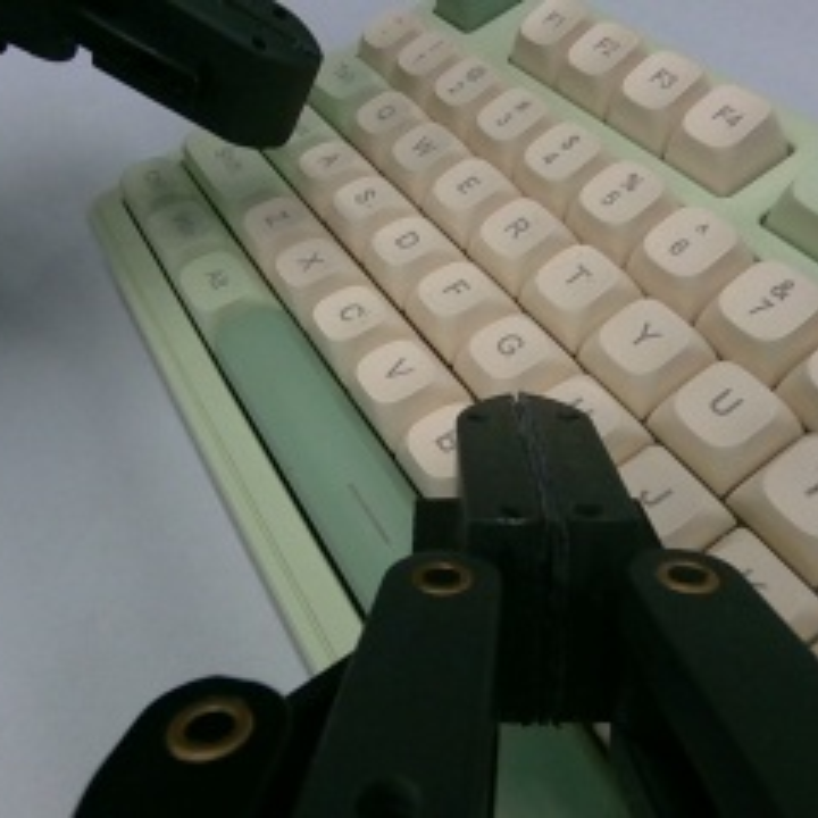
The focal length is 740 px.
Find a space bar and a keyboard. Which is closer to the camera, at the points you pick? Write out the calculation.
Space bar: at (349, 485), depth ≈ 12.6 cm
Keyboard: at (547, 216), depth ≈ 15.0 cm
Compare the depths: 12.6 < 15.0
Answer: space bar
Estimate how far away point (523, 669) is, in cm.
7.5
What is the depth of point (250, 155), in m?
0.187
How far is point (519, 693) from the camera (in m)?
0.075
